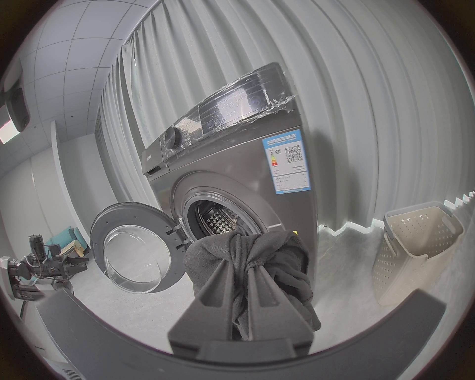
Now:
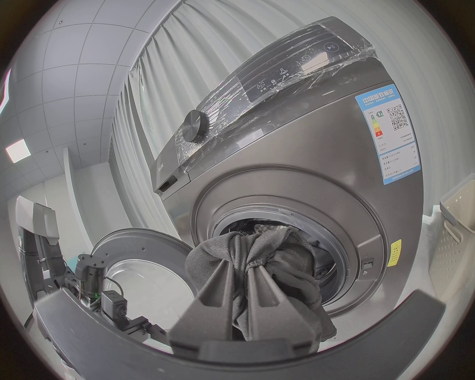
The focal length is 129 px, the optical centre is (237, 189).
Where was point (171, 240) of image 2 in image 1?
[156, 211]
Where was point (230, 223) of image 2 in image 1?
[194, 202]
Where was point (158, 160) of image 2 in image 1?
[147, 152]
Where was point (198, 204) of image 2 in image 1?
[175, 187]
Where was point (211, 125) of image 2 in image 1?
[183, 139]
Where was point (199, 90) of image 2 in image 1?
[189, 77]
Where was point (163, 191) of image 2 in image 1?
[151, 174]
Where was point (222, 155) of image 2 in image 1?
[189, 160]
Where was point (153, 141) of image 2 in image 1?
[140, 118]
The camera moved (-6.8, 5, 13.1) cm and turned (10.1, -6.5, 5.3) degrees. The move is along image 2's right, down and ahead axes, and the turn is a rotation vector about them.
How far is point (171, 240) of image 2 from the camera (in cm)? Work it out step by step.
Match in image 1: (156, 211)
Lens distortion: too large to triangulate
Depth by eye ~ 32.2 cm
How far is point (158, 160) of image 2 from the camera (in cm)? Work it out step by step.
Match in image 1: (147, 152)
Lens distortion: too large to triangulate
Depth by eye ~ 33.2 cm
